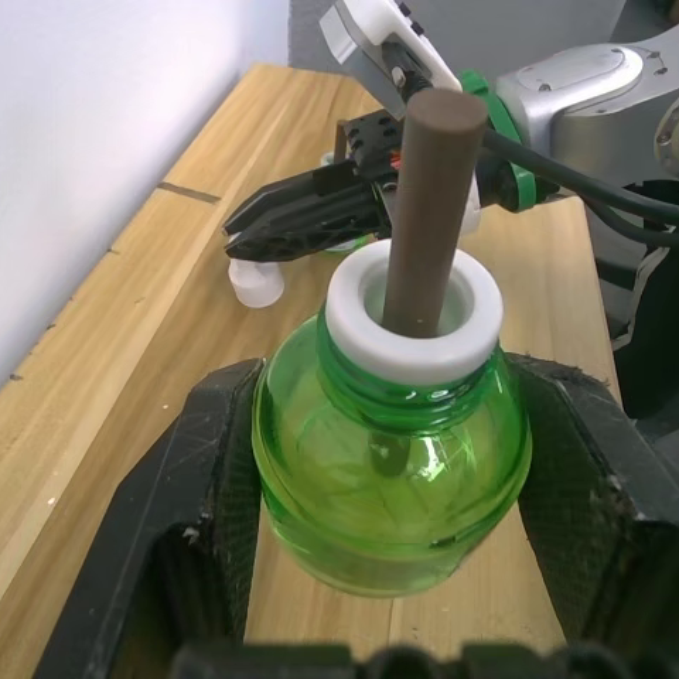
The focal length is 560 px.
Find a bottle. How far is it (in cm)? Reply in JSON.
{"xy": [392, 437], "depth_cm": 7.1}
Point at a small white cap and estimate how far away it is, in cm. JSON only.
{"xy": [258, 283], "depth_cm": 28.4}
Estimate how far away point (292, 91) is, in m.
0.486
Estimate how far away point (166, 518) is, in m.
0.060
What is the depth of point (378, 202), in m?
0.244
